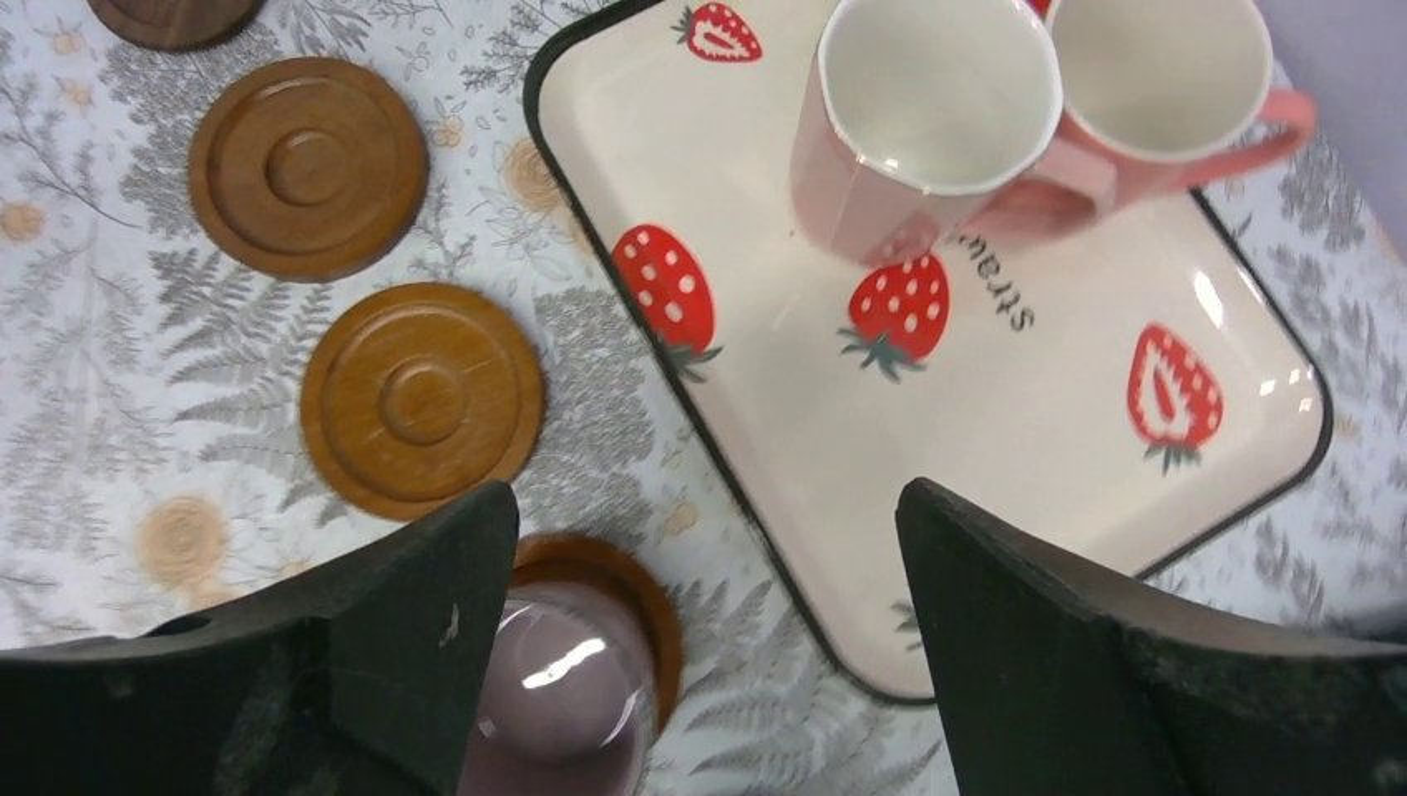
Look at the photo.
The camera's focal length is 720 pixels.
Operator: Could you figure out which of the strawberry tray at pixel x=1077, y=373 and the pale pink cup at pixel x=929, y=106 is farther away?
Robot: The farther one is the strawberry tray.
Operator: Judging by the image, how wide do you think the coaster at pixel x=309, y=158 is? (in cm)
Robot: 11.1 centimeters or so.
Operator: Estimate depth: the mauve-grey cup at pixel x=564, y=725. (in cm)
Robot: 25.6 centimeters.
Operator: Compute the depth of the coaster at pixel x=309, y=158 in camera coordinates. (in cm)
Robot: About 34.0 centimeters.
